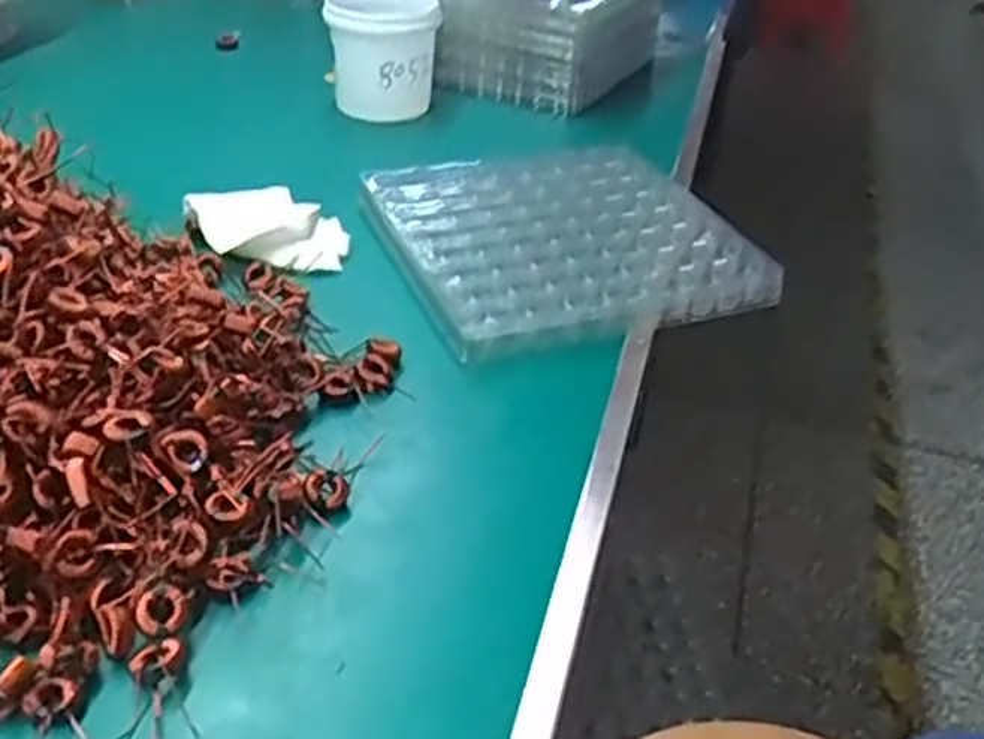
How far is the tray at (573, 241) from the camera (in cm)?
90.9
